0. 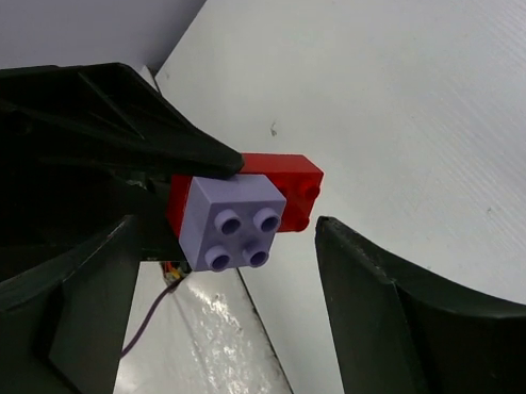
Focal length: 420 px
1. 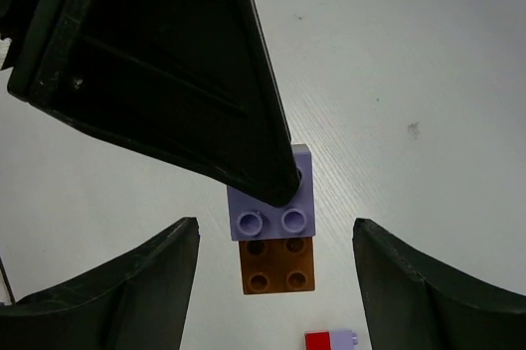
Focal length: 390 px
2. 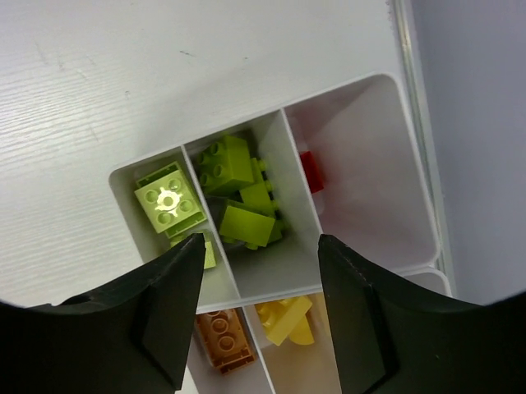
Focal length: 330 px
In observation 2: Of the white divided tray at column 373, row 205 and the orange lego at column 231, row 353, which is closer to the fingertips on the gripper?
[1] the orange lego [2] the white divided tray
2
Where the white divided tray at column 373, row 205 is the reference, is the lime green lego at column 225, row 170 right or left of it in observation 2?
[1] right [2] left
2
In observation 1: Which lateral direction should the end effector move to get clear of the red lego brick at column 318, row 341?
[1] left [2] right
1
